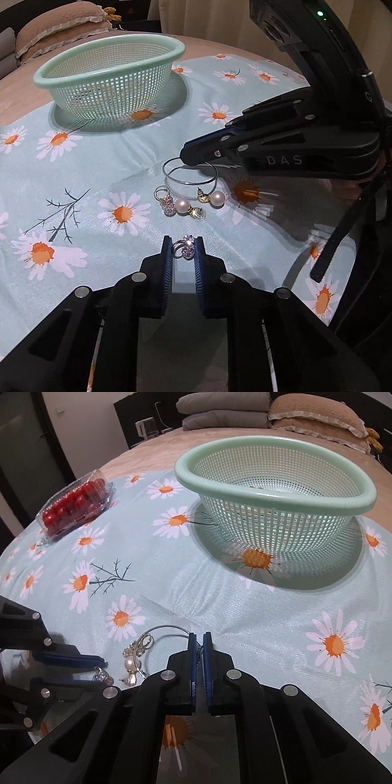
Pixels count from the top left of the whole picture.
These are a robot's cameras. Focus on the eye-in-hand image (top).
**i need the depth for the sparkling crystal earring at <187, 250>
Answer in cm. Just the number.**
12.2

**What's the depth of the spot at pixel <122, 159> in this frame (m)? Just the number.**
0.162

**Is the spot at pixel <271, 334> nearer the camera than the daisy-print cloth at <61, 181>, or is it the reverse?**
spot at pixel <271, 334>

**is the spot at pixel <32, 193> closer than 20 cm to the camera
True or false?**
true

